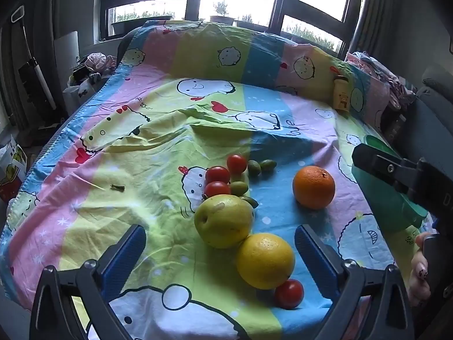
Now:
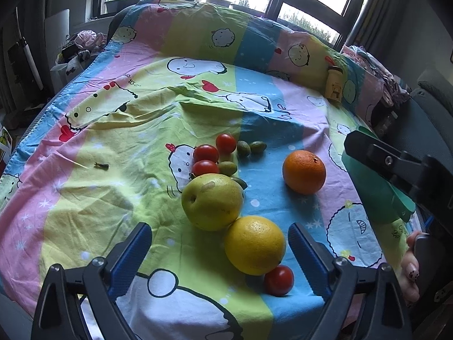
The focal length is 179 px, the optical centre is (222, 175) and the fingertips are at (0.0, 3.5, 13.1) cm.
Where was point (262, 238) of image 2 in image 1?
[271, 253]
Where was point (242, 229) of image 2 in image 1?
[252, 246]
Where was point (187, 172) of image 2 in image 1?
[200, 193]
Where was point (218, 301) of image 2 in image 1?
[229, 314]
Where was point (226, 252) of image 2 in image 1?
[238, 268]
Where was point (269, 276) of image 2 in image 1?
[280, 290]
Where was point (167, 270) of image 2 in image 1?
[181, 285]
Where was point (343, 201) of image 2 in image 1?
[353, 213]
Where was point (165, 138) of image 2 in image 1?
[178, 161]
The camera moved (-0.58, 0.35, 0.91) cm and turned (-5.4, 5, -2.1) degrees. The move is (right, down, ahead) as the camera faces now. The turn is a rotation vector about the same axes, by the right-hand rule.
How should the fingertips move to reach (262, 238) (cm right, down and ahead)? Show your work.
Same point in image 1: (271, 253)
Lens distortion: too large to triangulate
Estimated depth: about 13.2 cm
Right of the camera: about 3.1 cm
Down from the camera: about 4.9 cm
From the fingertips = (right, down, depth) - fingertips = (3.1, 4.9, 13.2) - (0.0, 3.5, 13.1) = (3.1, 1.4, 0.1) cm
Is that point where the fingertips would close? maybe
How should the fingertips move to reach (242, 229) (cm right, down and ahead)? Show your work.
Same point in image 1: (252, 246)
Lens distortion: small
Corrected for the turn = (252, 246) rotated by (5.4, -5, 2.1) degrees = (233, 227)
Disparity in x = 233 - 242 = -9 px, too small to triangulate
Estimated depth: about 14.2 cm
Right of the camera: about 1.7 cm
Down from the camera: about 4.4 cm
From the fingertips = (right, down, depth) - fingertips = (1.7, 4.4, 14.2) - (0.0, 3.5, 13.1) = (1.7, 0.9, 1.1) cm
Is that point where the fingertips would close? maybe
